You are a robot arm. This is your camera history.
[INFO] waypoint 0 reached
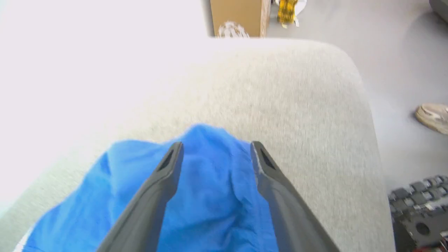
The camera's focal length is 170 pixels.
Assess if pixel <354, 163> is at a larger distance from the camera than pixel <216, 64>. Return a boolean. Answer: False
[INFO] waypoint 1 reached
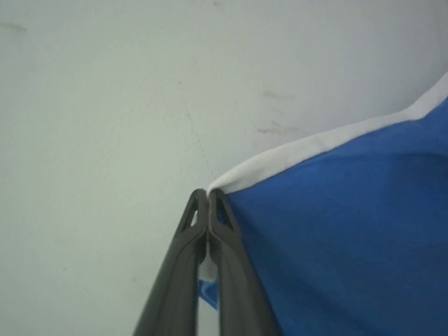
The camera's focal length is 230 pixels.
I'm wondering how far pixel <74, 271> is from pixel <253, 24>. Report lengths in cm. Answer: 20.1 centimeters.
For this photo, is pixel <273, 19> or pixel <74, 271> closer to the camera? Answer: Pixel <273, 19>.
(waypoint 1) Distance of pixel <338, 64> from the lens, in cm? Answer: 14.6 centimeters.
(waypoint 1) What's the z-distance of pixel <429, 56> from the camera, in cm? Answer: 15.4 centimeters.
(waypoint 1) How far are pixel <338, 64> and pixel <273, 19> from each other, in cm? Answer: 5.0 centimeters.
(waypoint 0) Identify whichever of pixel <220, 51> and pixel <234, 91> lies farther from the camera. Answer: Pixel <220, 51>.
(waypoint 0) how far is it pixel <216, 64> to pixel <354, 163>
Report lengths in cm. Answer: 30.9 centimeters.
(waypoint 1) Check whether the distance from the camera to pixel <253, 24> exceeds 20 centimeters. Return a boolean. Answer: False
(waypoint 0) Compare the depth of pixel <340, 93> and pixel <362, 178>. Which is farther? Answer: Pixel <340, 93>.
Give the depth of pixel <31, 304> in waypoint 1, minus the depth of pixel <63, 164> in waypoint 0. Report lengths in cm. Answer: -11.3 centimeters.
